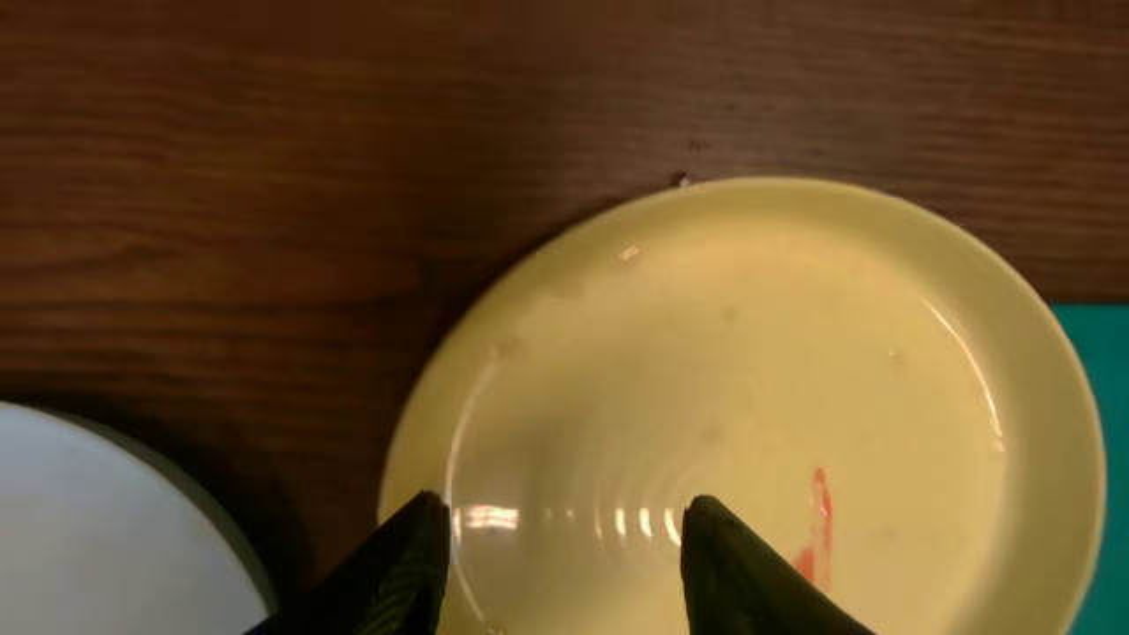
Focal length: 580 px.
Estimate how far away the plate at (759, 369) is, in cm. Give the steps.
True span ≈ 20.0 cm
Opposite edges: (406, 406), (1094, 406)
Apparent span = 1094 - 406 = 688 px
Distance from the camera = focal length · true span / apparent span = 580 · 20.0 / 688 = 16.9 cm
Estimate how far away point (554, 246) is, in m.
0.163
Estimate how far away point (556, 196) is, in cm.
17.2
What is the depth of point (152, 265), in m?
0.172
